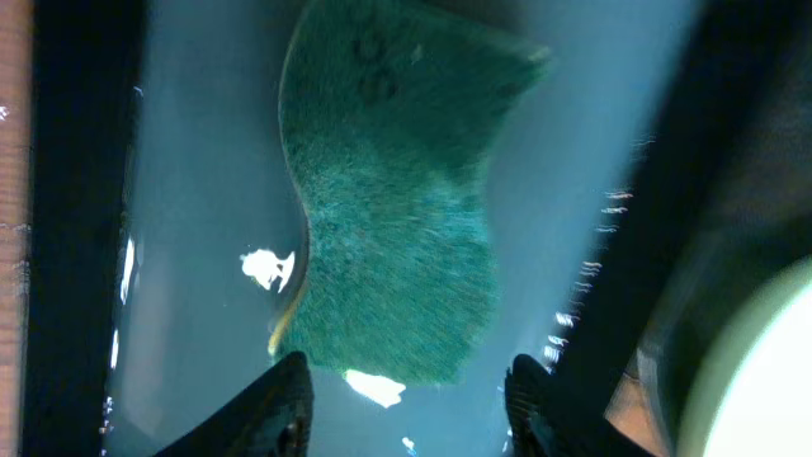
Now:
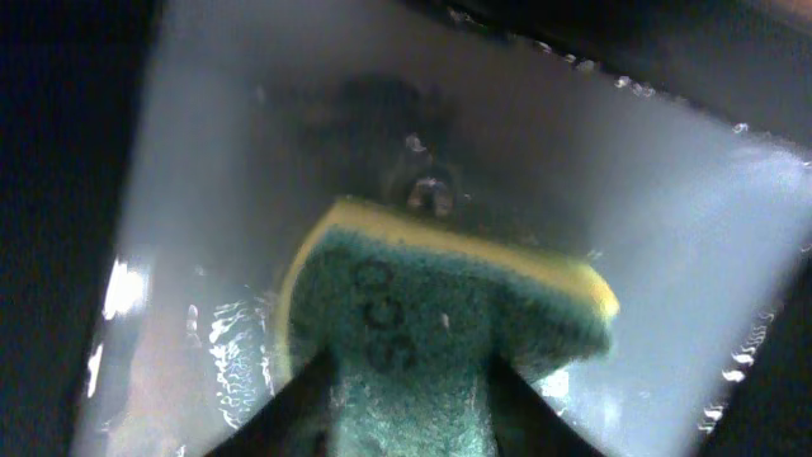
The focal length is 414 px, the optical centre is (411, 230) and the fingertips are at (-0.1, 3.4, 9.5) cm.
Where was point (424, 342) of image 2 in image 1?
[402, 72]
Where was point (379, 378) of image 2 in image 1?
[368, 112]
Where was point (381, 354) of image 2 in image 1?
[369, 86]
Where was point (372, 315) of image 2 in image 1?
[361, 50]
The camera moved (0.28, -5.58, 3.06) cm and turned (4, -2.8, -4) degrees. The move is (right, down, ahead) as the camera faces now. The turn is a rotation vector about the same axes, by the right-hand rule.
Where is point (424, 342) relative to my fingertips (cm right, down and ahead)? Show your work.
Match in image 1: (402, 72)
Lens distortion: small
Corrected for the turn = (402, 72) rotated by (-4, 2.8, 4) degrees = (432, 105)
Parallax in y = 105 - 342 = -237 px
Pixels from centre = 105 - 230 = -125 px
Depth = (focal length · move down - pixels from centre · move ahead) / parallax = (414 · (-5.58) - (-125) · 3.06) / (-237) = (-2310.12 - (-382.5)) / (-237) = -1927.62 / (-237) = 8.1 cm
Right of the camera = (x - centre x) · depth / focal length = (424 - 411) · 8.1 / 414 = 0.3 cm
Down from the camera = (y - centre y) · depth / focal length = (342 - 230) · 8.1 / 414 = 2.2 cm
Offset = (right, down, depth) - fingertips = (0.3, 2.2, 8.1) - (-0.1, 3.4, 9.5) = (0.4, -1.2, -1.4) cm
Between the fingers? maybe
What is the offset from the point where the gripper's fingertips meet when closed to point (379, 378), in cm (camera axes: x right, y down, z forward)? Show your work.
Match in image 1: (368, 112)
Lens distortion: small
Corrected for the turn = (368, 112) rotated by (-4, 2.8, 4) degrees = (396, 141)
Parallax in y = 141 - 378 = -237 px
Pixels from centre = 141 - 230 = -89 px
Depth = (focal length · move down - pixels from centre · move ahead) / parallax = (414 · (-5.58) - (-89) · 3.06) / (-237) = (-2310.12 - (-272.34)) / (-237) = -2037.78 / (-237) = 8.6 cm
Right of the camera = (x - centre x) · depth / focal length = (379 - 411) · 8.6 / 414 = -0.7 cm
Down from the camera = (y - centre y) · depth / focal length = (378 - 230) · 8.6 / 414 = 3.1 cm
Offset = (right, down, depth) - fingertips = (-0.7, 3.1, 8.6) - (-0.1, 3.4, 9.5) = (-0.6, -0.3, -0.9) cm
Between the fingers? yes
